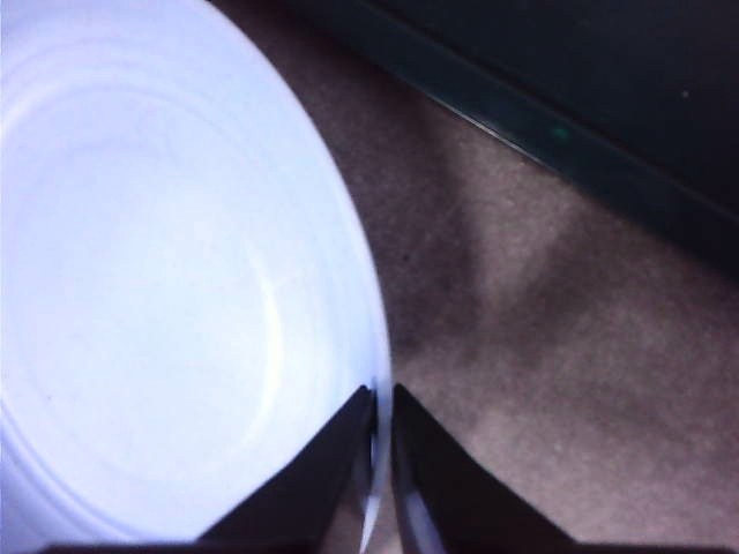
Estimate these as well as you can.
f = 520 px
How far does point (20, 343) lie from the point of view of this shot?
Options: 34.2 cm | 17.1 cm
17.1 cm
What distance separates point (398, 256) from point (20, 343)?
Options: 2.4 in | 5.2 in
5.2 in
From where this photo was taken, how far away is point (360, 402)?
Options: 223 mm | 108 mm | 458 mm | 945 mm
108 mm
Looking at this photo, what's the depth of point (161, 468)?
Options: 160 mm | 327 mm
160 mm
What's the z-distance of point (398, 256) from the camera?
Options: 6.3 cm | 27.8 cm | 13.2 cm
13.2 cm
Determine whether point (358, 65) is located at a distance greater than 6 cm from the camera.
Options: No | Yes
Yes
